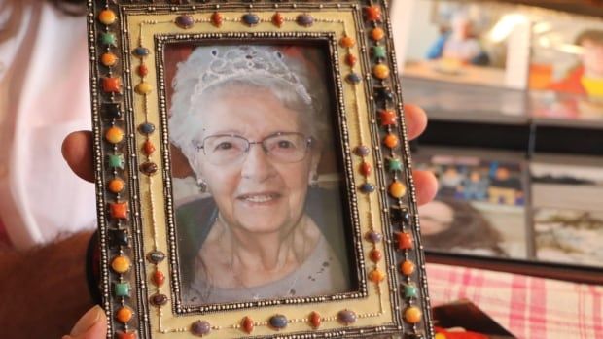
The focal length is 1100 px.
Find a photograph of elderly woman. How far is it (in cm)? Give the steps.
Position in the image: (256, 173)
Endpoints: (240, 45), (271, 297)
Apparent size = sqrt((271 - 240)**2 + (297 - 45)**2) = 254 px
Physical size ~ 12.5 cm
Distance from the camera = focal length * physical size / apparent size = 1100 * 12.5 / 254 = 54.1 cm
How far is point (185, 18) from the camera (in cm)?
54.2
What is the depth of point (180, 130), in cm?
53.5
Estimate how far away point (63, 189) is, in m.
0.69
